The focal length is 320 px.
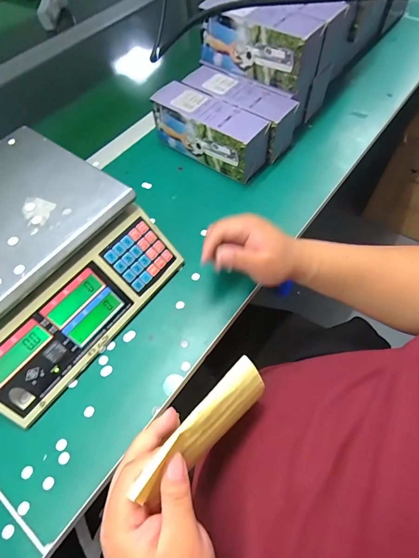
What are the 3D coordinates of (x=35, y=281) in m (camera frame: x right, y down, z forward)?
(-0.190, 0.003, 0.353)

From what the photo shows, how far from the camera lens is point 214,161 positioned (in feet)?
1.750

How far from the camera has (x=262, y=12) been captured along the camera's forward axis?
23.03 inches

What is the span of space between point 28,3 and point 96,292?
1.193 meters

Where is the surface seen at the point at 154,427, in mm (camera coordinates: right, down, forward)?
(-47, 128, 278)

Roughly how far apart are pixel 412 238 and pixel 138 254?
1252 millimetres

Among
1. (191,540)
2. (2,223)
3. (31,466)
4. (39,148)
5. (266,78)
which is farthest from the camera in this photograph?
(266,78)

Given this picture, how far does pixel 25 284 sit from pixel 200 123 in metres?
0.339

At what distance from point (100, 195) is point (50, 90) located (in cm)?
86.4

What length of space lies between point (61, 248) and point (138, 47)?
0.883m

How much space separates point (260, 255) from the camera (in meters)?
0.363

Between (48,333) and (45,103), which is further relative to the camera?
(45,103)

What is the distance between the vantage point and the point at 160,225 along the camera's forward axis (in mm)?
531

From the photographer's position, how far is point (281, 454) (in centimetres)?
28.1

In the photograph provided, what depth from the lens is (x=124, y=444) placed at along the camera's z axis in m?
0.352

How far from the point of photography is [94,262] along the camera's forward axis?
0.393m

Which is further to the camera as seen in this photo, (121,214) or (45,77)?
(45,77)

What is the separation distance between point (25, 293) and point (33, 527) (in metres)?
0.231

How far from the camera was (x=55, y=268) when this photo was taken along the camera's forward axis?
365mm

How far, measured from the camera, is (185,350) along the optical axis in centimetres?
39.7

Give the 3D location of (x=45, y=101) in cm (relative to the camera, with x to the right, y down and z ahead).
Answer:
(-52.0, -56.1, 102.5)

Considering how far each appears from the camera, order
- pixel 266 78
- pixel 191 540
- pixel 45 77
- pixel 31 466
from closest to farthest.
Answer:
pixel 191 540
pixel 31 466
pixel 266 78
pixel 45 77

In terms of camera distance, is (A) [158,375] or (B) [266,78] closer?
(A) [158,375]
